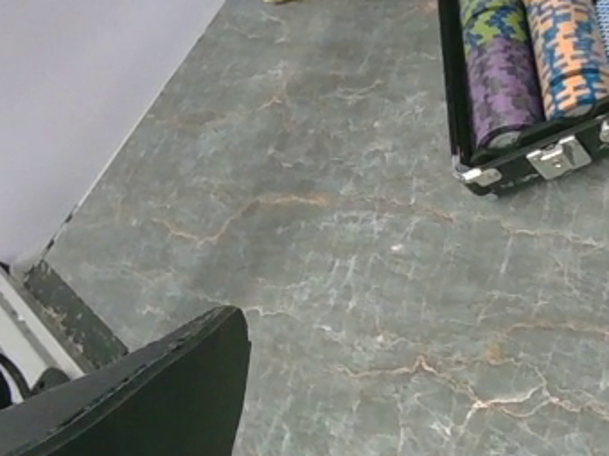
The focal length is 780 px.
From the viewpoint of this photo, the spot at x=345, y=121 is 56.6 cm away.
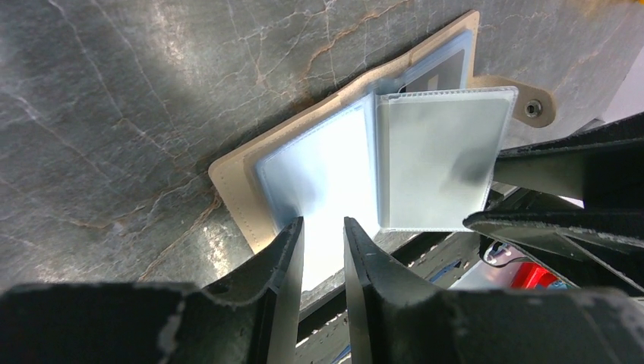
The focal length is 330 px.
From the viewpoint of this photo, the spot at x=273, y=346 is 6.3 cm away.
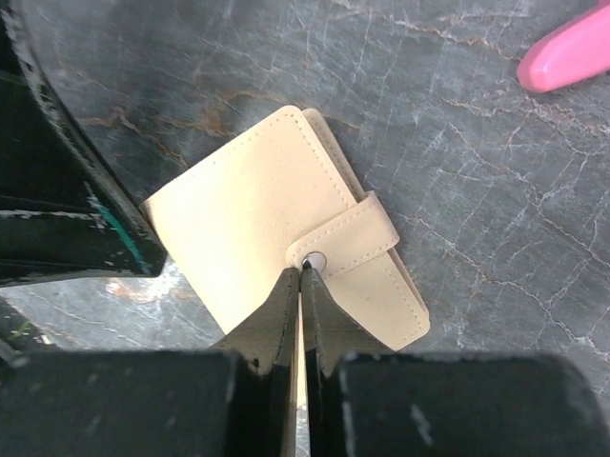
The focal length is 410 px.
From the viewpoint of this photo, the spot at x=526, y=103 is 17.0 cm away.
